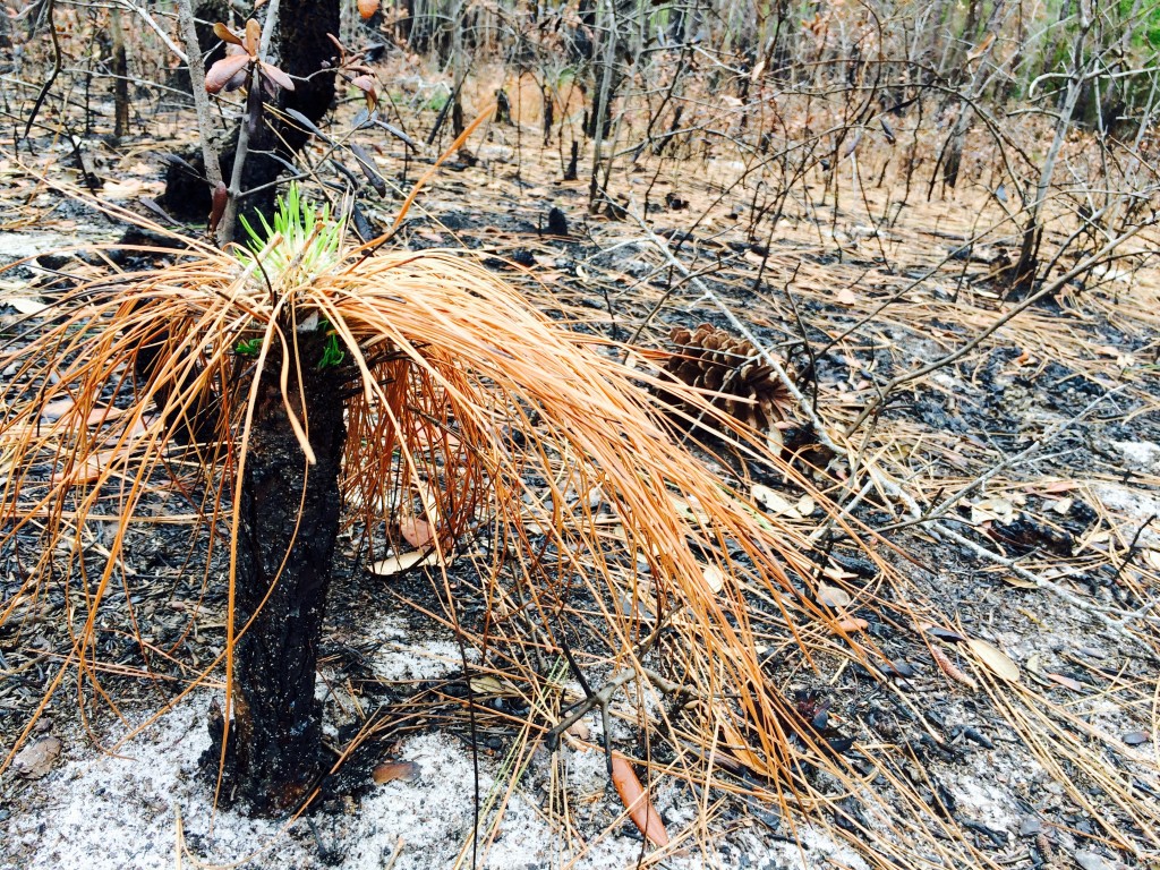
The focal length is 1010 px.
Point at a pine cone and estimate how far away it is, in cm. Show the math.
Location: (730, 375)
Endpoints: (671, 332), (786, 417)
Span in the image = √((786 − 671)² + (417 − 332)²) = 143 px
Real span ≈ 15.4 cm
Depth = focal length × real span / span in the image = 1010 × 15.4 / 143 = 108.8 cm
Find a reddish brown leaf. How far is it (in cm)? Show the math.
Location: (637, 802)
Endpoints: (613, 753), (662, 846)
Span in the image = √((662 − 613)² + (846 − 753)²) = 105 px
Real span ≈ 6.8 cm
Depth = focal length × real span / span in the image = 1010 × 6.8 / 105 = 65.4 cm
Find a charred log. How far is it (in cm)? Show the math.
Location: (283, 587)
Endpoints: (262, 813), (310, 333)
Span in the image = √((310 − 262)² + (813 − 333)²) = 482 px
Real span ≈ 28.4 cm
Depth = focal length × real span / span in the image = 1010 × 28.4 / 482 = 59.5 cm
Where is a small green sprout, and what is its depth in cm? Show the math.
Location: (295, 239)
Endpoints: (241, 257), (342, 224)
Span in the image = √((342 − 241)² + (257 − 224)²) = 106 px
Real span ≈ 5.8 cm
Depth = focal length × real span / span in the image = 1010 × 5.8 / 106 = 55.3 cm
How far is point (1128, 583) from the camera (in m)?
0.961
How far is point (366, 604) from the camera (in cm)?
79.0
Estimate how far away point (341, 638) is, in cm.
75.0
